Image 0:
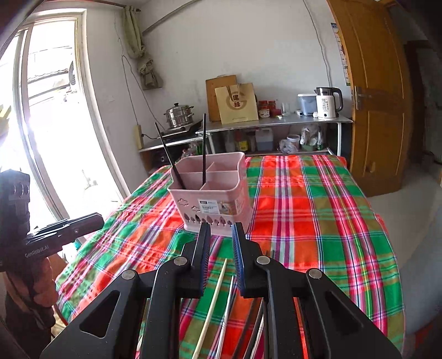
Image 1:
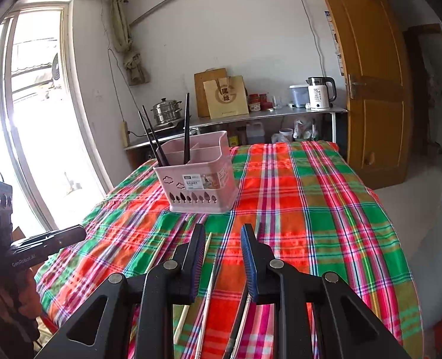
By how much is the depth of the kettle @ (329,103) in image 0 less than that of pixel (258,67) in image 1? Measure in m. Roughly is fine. 0.50 meters
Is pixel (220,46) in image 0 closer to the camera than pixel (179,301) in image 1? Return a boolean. false
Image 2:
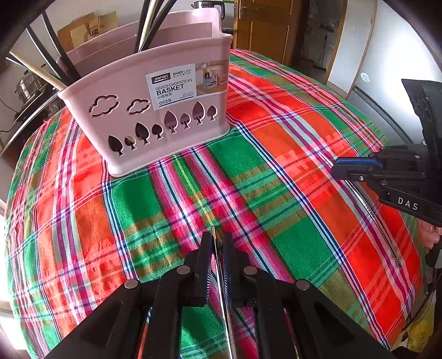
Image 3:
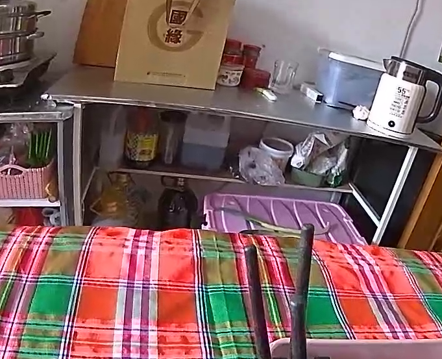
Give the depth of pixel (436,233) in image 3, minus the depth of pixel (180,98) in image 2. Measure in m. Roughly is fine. 1.24 meters
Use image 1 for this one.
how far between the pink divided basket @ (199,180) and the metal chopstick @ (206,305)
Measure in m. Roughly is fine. about 0.22 meters
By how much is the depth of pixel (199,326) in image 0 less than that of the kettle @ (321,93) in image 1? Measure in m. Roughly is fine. 0.80 meters
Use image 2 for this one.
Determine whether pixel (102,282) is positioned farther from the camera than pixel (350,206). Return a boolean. false
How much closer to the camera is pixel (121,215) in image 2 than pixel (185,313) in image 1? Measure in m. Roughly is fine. 0.05 meters
